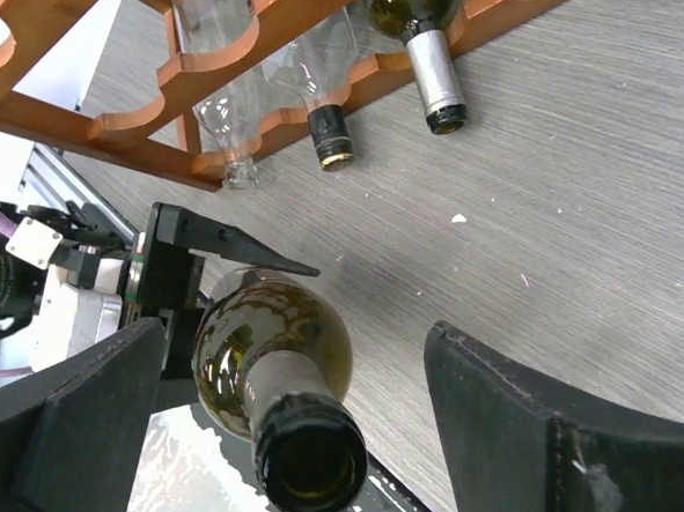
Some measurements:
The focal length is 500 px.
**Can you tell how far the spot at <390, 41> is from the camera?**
41.3 centimeters

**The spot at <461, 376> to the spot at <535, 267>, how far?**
25.1 centimeters

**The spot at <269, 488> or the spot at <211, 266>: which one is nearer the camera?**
The spot at <269, 488>

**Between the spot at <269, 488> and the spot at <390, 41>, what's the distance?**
37.9 centimeters

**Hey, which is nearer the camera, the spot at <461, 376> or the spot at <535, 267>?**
The spot at <461, 376>

